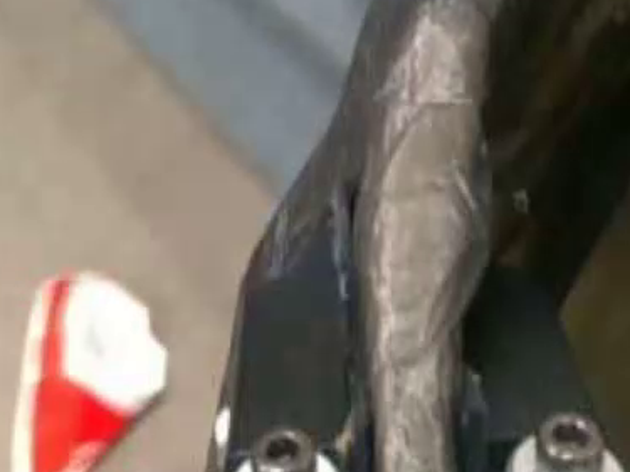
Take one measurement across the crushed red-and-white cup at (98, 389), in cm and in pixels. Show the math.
Real span: about 10.7 cm
Edge pixels: (21, 380), (156, 397)
Apparent span = sqrt((156 - 21)^2 + (397 - 380)^2) = 136 px
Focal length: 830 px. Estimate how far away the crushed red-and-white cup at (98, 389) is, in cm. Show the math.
Distance = focal length * real span / apparent span = 830 * 10.7 / 136 = 65.3 cm
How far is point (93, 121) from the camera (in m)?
0.860
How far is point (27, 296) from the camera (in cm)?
71.1
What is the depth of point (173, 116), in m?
0.866
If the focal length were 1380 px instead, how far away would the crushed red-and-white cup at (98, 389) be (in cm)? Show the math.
Distance = focal length * real span / apparent span = 1380 * 10.7 / 136 = 108.6 cm
